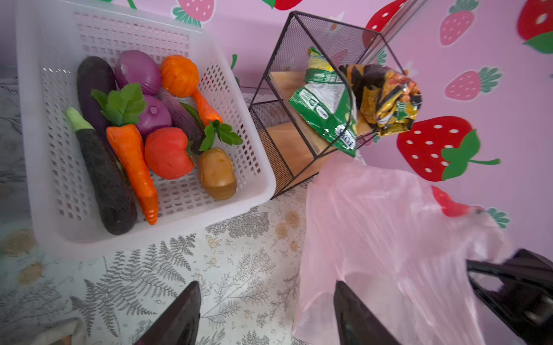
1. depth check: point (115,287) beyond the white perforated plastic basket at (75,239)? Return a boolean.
true
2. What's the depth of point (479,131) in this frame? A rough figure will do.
47 centimeters
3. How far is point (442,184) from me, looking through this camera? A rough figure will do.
55 centimeters
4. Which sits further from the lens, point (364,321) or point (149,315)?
point (149,315)
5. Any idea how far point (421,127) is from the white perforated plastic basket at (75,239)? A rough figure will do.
77 centimeters
